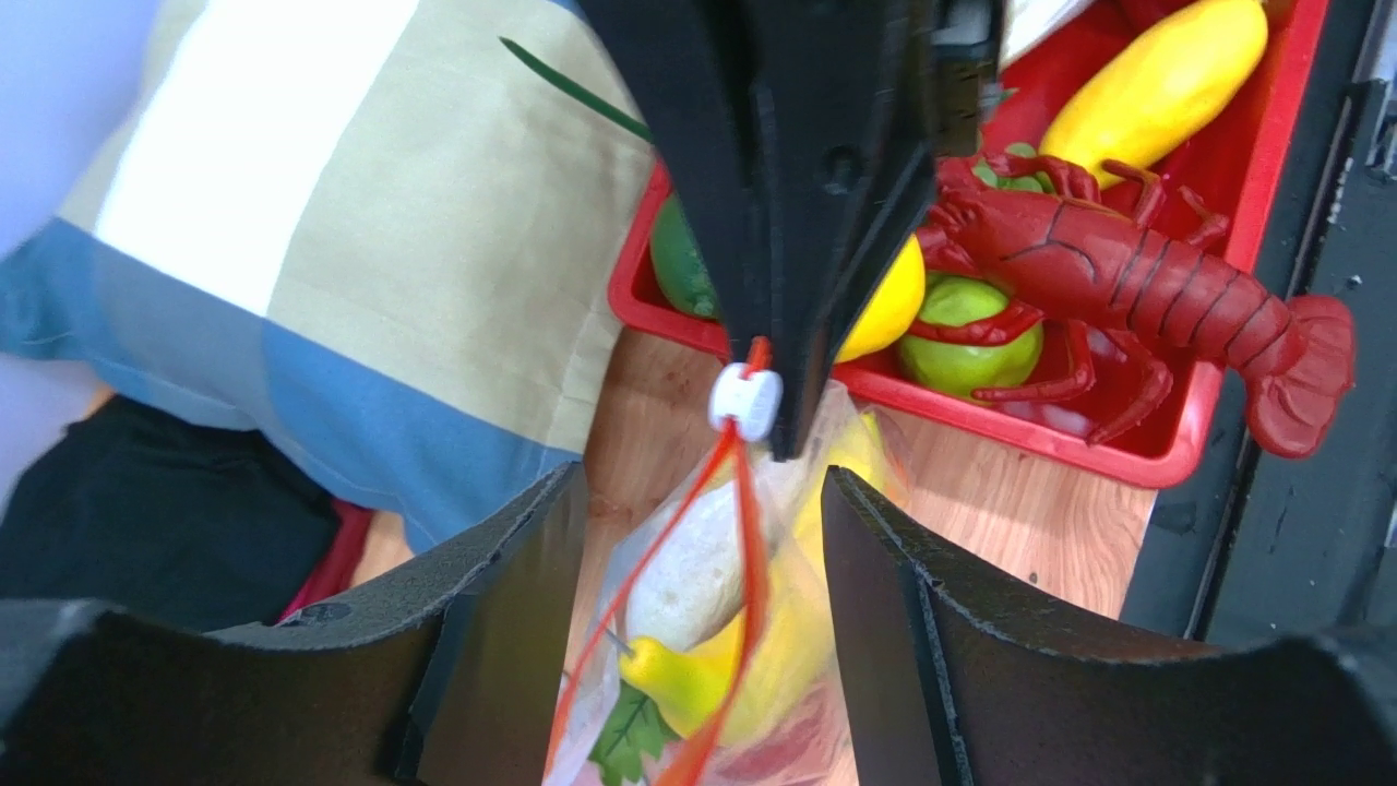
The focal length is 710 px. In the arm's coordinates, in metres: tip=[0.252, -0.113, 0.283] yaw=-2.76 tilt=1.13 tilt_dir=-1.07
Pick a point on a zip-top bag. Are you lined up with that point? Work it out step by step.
Zip-top bag: at (699, 575)
Where the gripper would land if it went straight down: (724, 499)
Error right in the image ≈ -0.006 m
Error up in the image ≈ -0.017 m
Image right, in the arm's axes = (cos(yaw), sin(yaw)) = (cos(-2.76), sin(-2.76)) = (-0.928, -0.372)
Image up, in the arm's axes = (-sin(yaw), cos(yaw)) = (0.372, -0.928)
Move = error right * image right + error up * image up = -0.006 * (-0.928, -0.372) + (-0.017) * (0.372, -0.928) = (-0.001, 0.018) m
Target = tip + move = (0.252, -0.113) + (-0.001, 0.018) = (0.251, -0.095) m
Distance to move = sqrt((-0.001)^2 + 0.018^2) = 0.018 m
Lined up (within 0.02 m)? 0.018 < 0.02, so yes
